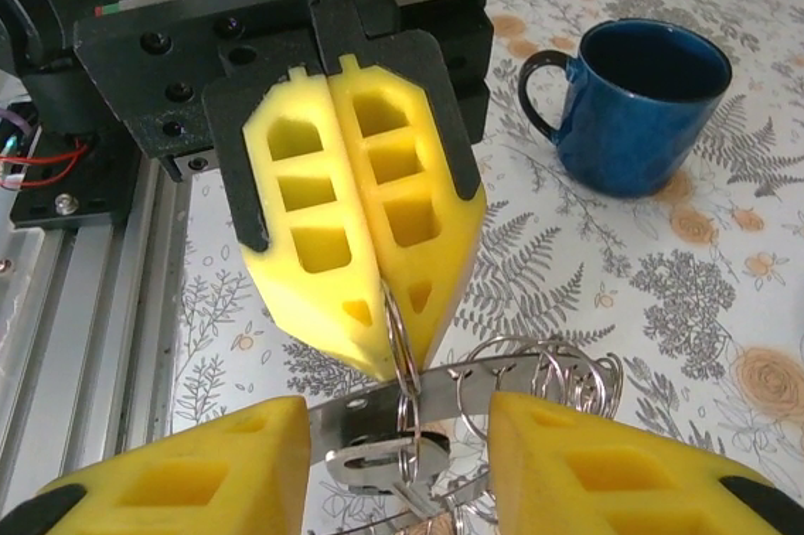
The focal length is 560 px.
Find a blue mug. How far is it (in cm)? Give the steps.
Pixel: (649, 79)
Opposite edges: (568, 171), (659, 21)
Span in pixels = √((659 − 568)² + (171 − 21)²) = 175 px
True span ≈ 11.2 cm
Distance = focal length × true span / span in pixels = 560 × 11.2 / 175 = 35.8 cm
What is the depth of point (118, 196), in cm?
35.0
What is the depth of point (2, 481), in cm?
24.9
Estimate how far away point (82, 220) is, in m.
0.342
